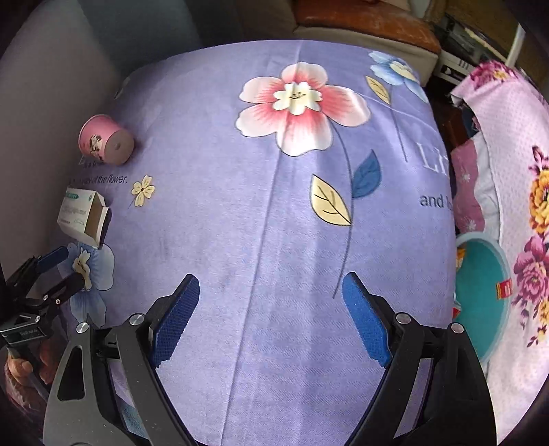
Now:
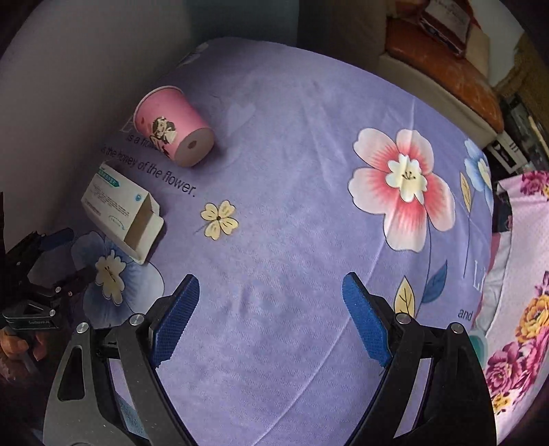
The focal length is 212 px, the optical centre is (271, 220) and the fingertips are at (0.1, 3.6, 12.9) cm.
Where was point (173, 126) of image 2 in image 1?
[100, 137]
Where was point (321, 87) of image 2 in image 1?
[211, 69]
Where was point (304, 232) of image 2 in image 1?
[203, 171]
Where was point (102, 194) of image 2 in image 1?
[69, 208]
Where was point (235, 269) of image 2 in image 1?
[157, 222]
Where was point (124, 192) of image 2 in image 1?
[81, 199]
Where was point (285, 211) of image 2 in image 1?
[187, 164]
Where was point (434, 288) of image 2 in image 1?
[366, 179]
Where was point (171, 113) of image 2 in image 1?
[99, 129]
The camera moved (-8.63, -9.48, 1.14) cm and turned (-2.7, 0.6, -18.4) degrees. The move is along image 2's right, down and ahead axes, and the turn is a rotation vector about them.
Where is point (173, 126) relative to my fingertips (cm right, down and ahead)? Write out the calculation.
In image 1: (100, 137)
Lens distortion: too large to triangulate
Depth by eye ~ 17.5 cm
Right of the camera ~ -9.5 cm
Down from the camera ~ -9.2 cm
Offset = (right, down, depth) - fingertips = (-9.5, -9.2, 17.5) - (0.1, 3.6, 12.9) = (-9.6, -12.8, 4.6) cm
Between the fingers? no
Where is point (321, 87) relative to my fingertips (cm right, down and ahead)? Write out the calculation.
In image 1: (211, 69)
Lens distortion: too large to triangulate
Depth by eye ~ 25.0 cm
Right of the camera ~ 7.1 cm
Down from the camera ~ -18.9 cm
Offset = (right, down, depth) - fingertips = (7.1, -18.9, 25.0) - (0.1, 3.6, 12.9) = (7.0, -22.5, 12.1) cm
Between the fingers? no
